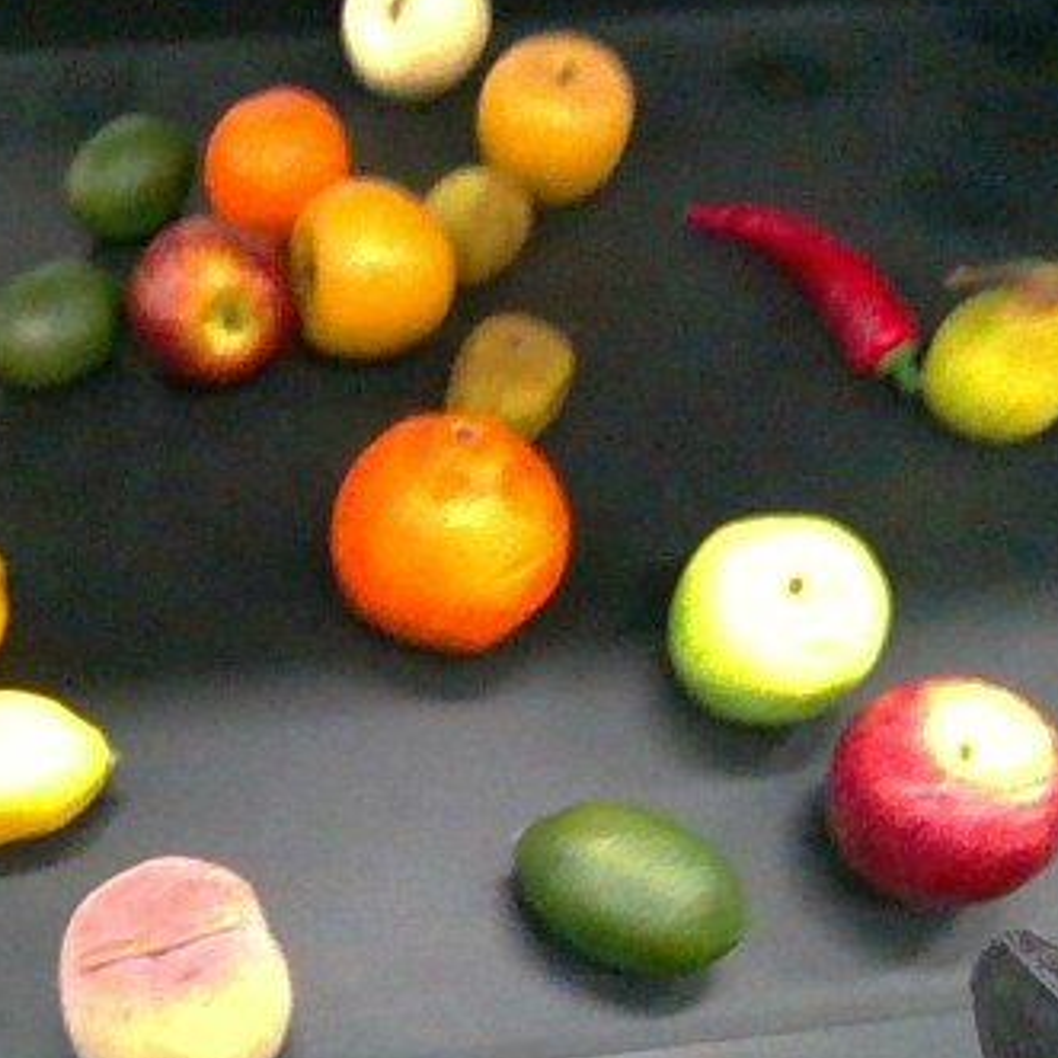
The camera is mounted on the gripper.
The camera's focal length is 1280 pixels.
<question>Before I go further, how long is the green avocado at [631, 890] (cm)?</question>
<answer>8 centimetres.</answer>
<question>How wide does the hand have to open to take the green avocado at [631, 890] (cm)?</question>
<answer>6 centimetres.</answer>
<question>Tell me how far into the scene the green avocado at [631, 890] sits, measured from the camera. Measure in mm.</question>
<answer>414 millimetres.</answer>
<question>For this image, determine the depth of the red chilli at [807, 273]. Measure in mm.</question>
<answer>644 millimetres.</answer>
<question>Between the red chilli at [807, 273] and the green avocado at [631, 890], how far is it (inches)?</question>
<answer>15 inches.</answer>
